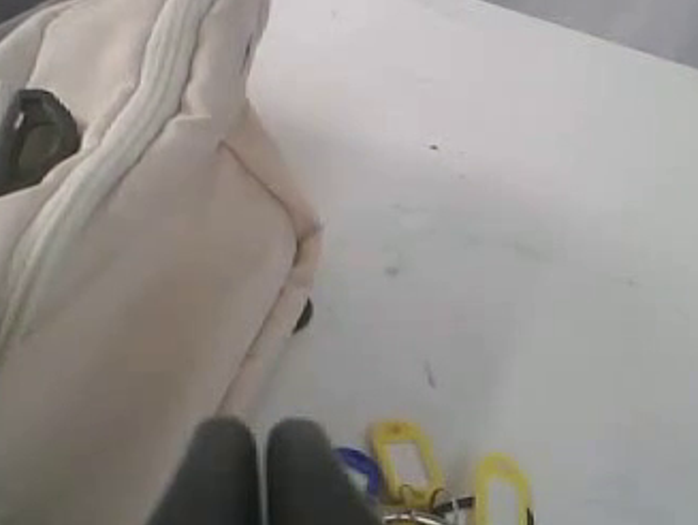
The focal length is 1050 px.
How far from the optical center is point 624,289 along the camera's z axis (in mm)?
571

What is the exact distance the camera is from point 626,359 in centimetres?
53.0

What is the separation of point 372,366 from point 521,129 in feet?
0.795

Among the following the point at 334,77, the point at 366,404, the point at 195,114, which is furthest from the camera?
the point at 334,77

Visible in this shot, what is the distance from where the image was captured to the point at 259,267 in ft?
1.586

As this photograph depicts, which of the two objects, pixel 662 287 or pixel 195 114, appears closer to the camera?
pixel 195 114

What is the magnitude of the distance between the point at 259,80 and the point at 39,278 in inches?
15.84

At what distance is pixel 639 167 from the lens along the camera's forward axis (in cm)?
66.2

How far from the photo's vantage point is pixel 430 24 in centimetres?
76.1

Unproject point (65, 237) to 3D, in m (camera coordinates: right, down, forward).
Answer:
(-0.079, -0.007, 0.288)

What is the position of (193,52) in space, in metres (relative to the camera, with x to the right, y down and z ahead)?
(-0.050, -0.068, 0.335)

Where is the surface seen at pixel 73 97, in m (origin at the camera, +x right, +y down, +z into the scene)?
(-0.090, -0.054, 0.334)

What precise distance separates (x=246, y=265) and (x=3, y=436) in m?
0.168

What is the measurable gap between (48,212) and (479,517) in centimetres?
22.8

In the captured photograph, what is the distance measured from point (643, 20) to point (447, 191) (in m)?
0.306

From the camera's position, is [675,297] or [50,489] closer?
[50,489]

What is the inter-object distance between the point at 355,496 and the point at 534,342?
0.440m

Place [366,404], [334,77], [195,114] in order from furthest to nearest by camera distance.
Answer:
1. [334,77]
2. [366,404]
3. [195,114]

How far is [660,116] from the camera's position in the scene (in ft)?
2.340

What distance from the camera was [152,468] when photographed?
386mm

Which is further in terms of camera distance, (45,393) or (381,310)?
(381,310)

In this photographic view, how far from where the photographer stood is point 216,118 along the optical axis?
32.9 centimetres

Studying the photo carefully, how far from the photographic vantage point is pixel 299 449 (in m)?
0.108
